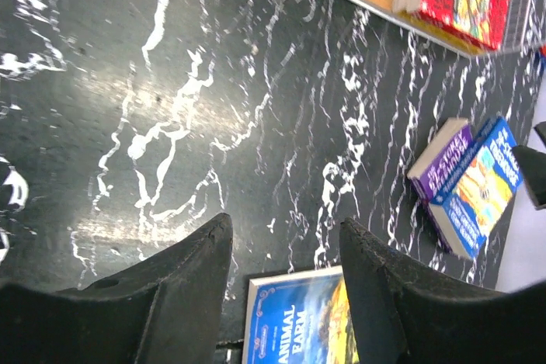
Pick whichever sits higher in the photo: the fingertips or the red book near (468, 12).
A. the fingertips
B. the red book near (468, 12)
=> B.
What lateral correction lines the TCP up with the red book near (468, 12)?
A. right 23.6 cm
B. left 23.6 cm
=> A.
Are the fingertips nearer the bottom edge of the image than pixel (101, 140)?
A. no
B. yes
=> B.
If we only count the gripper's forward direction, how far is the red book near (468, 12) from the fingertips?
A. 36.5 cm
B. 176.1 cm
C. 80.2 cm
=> A.
